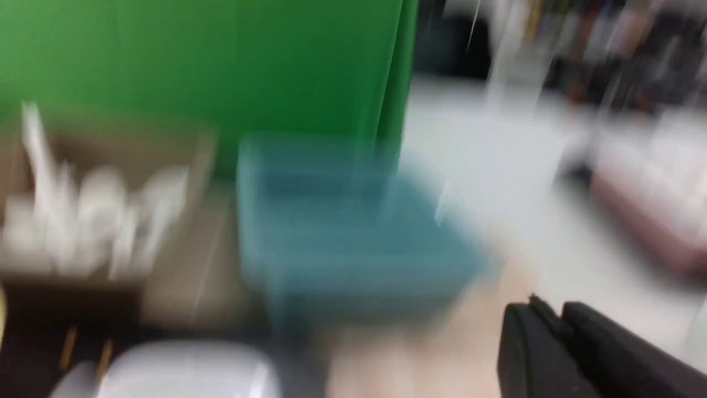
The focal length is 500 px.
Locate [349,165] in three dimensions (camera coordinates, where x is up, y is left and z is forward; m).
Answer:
(0.061, 0.020, 0.709)

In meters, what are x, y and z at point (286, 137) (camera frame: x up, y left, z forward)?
(0.098, 0.106, 0.691)

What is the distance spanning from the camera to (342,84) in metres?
0.67

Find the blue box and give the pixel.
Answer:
(342, 231)

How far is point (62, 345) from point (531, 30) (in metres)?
3.20

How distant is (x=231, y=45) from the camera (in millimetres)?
629

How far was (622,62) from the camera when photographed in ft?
9.60

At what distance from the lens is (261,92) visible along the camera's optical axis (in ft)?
2.16

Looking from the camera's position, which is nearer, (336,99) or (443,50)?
(336,99)

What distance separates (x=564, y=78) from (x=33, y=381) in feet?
10.83

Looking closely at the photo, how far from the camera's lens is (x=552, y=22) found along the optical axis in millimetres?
3107

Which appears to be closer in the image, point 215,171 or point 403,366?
point 403,366

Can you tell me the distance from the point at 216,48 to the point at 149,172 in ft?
0.59

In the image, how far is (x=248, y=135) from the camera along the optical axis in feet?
2.24

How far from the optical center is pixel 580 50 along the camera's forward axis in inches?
121.56

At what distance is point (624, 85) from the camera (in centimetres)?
291.3

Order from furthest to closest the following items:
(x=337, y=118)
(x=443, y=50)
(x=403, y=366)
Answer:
(x=443, y=50) > (x=337, y=118) > (x=403, y=366)

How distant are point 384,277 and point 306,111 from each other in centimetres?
26.3
